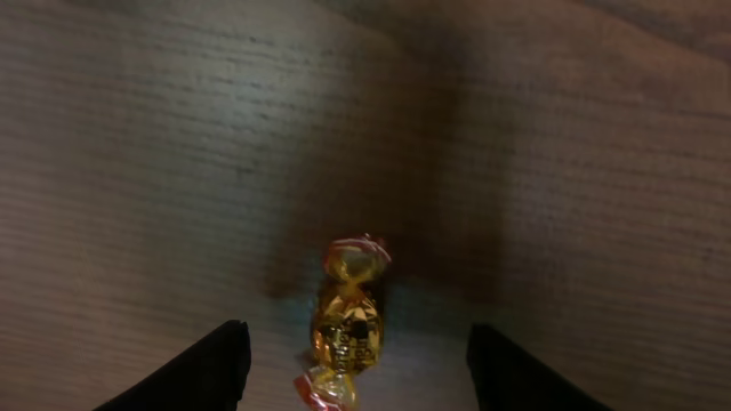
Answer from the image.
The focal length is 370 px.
The range from the camera to the gold candy seen at x=348, y=325 is 9.5 centimetres.
From the viewpoint of this photo, the spot at x=639, y=320 is 10.3 centimetres away.
From where the picture was taken, the spot at x=448, y=360 is about 11.1 centimetres away.
Along the camera's viewing axis, the spot at x=205, y=244 is 10.4 centimetres out.
A straight line from the spot at x=99, y=299 to the gold candy seen at x=348, y=325 would be 7.8 centimetres long.
